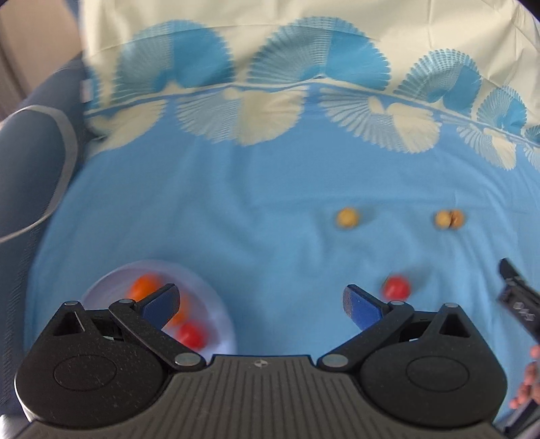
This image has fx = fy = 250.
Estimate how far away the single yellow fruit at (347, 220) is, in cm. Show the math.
Real span ≈ 2.6 cm
Edge pixels: (347, 207), (347, 228)
Span in pixels = 228 − 207 = 21 px
Depth = focal length × real span ÷ span in pixels = 250 × 2.6 ÷ 21 = 31.0 cm
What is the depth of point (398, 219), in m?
0.30
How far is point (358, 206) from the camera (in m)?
0.32
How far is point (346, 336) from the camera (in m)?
0.23
